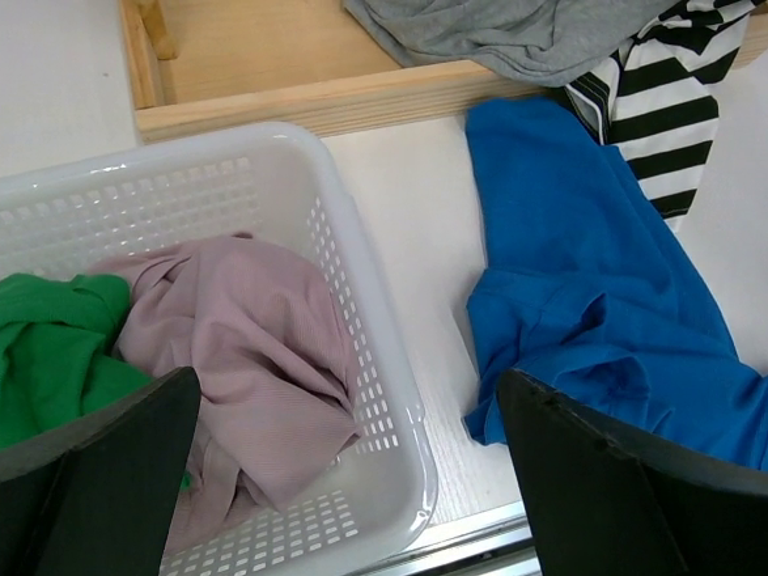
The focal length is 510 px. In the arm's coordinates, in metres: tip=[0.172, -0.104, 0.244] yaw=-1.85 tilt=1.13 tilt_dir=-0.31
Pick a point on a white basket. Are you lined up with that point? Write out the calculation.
White basket: at (266, 180)
Going straight down, the gripper lands at: (333, 421)
Offset right in the picture ≈ -0.049 m
Offset up in the picture ≈ 0.160 m
Picture right, in the arm's axes = (cos(yaw), sin(yaw)) = (cos(-1.85), sin(-1.85)) = (-0.276, -0.961)
Picture up, in the arm's axes = (-sin(yaw), cos(yaw)) = (0.961, -0.276)
Move = offset right * picture right + offset up * picture up = -0.049 * (-0.276, -0.961) + 0.160 * (0.961, -0.276) = (0.167, 0.003) m
New position = tip + move = (0.172, -0.104) + (0.167, 0.003) = (0.339, -0.101) m
Distance to move = sqrt(0.167^2 + 0.003^2) = 0.167 m
Lined up (within 0.02 m)? 0.167 >= 0.02, so no
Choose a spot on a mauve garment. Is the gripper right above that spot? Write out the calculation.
Mauve garment: at (236, 308)
Going straight down, the gripper lands at: (333, 421)
Offset right in the picture ≈ -0.055 m
Offset up in the picture ≈ 0.058 m
Picture right, in the arm's axes = (cos(yaw), sin(yaw)) = (cos(-1.85), sin(-1.85)) = (-0.276, -0.961)
Picture up, in the arm's axes = (-sin(yaw), cos(yaw)) = (0.961, -0.276)
Move = offset right * picture right + offset up * picture up = -0.055 * (-0.276, -0.961) + 0.058 * (0.961, -0.276) = (0.071, 0.037) m
New position = tip + move = (0.172, -0.104) + (0.071, 0.037) = (0.243, -0.067) m
Distance to move = sqrt(0.071^2 + 0.037^2) = 0.080 m
Lined up (within 0.02 m)? 0.080 >= 0.02, so no
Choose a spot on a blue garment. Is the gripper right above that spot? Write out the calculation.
Blue garment: at (590, 301)
Going straight down, the gripper lands at: (333, 421)
Offset right in the picture ≈ 0.184 m
Offset up in the picture ≈ 0.090 m
Picture right, in the arm's axes = (cos(yaw), sin(yaw)) = (cos(-1.85), sin(-1.85)) = (-0.276, -0.961)
Picture up, in the arm's axes = (-sin(yaw), cos(yaw)) = (0.961, -0.276)
Move = offset right * picture right + offset up * picture up = 0.184 * (-0.276, -0.961) + 0.090 * (0.961, -0.276) = (0.036, -0.202) m
New position = tip + move = (0.172, -0.104) + (0.036, -0.202) = (0.208, -0.306) m
Distance to move = sqrt(0.036^2 + (-0.202)^2) = 0.205 m
Lined up (within 0.02 m)? 0.205 >= 0.02, so no
